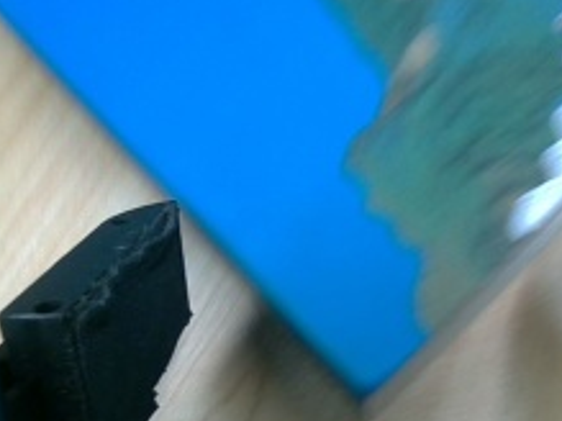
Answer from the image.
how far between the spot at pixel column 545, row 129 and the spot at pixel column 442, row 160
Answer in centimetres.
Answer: 1.6 cm
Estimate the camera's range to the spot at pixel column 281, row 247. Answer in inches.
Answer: 3.4 in
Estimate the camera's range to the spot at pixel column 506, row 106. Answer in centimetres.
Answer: 8.5 cm
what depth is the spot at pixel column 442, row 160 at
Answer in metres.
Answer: 0.085 m
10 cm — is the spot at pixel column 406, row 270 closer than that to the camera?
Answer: yes
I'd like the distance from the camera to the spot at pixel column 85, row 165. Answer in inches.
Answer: 5.5 in
